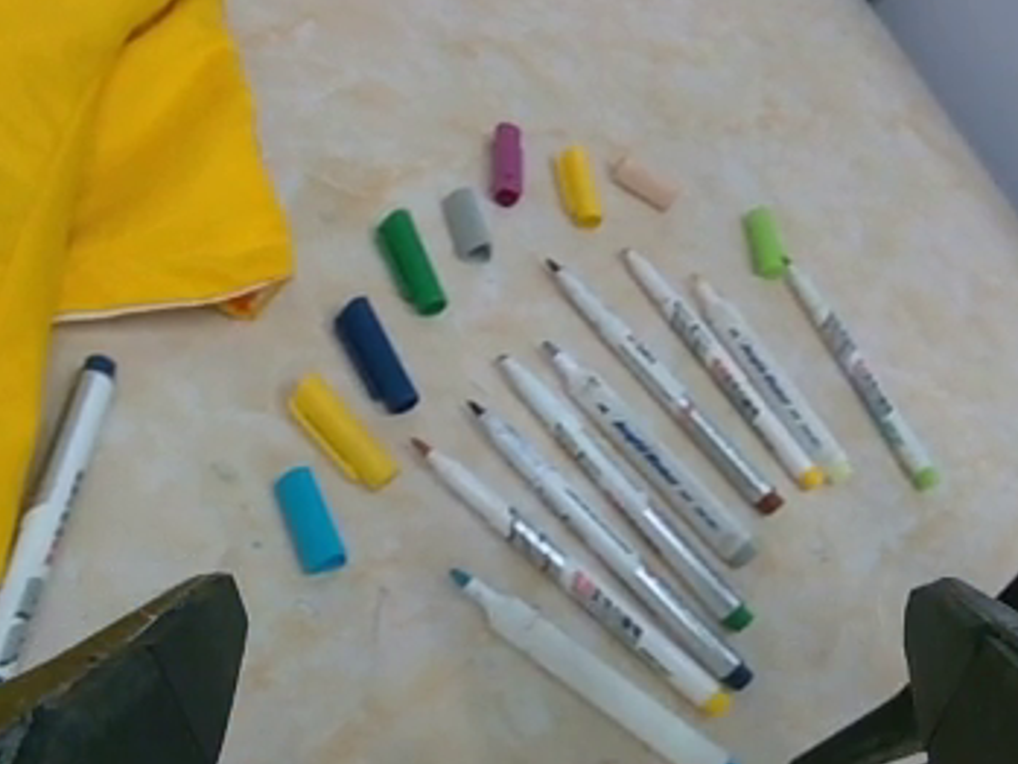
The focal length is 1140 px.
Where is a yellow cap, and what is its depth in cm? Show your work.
Location: (316, 409)
Edges: (297, 387), (383, 483)
Span in the image = sqrt((383 - 297)^2 + (483 - 387)^2) = 129 px
Actual span: about 3.9 cm
Depth = focal length * actual span / span in the image = 1140 * 3.9 / 129 = 34.5 cm
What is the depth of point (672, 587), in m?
0.41
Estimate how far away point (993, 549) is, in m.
0.54
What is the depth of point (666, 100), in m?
0.60
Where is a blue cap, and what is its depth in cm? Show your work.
Location: (298, 491)
Edges: (291, 469), (327, 571)
Span in the image = sqrt((327 - 291)^2 + (571 - 469)^2) = 108 px
Actual span: about 3.2 cm
Depth = focal length * actual span / span in the image = 1140 * 3.2 / 108 = 33.8 cm
